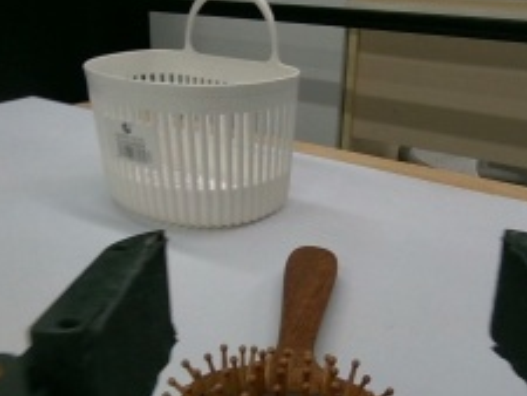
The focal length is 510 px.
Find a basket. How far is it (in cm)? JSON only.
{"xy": [195, 108], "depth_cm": 31.2}
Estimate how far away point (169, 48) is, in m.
1.745
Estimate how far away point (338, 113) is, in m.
1.568
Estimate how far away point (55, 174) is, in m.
0.444
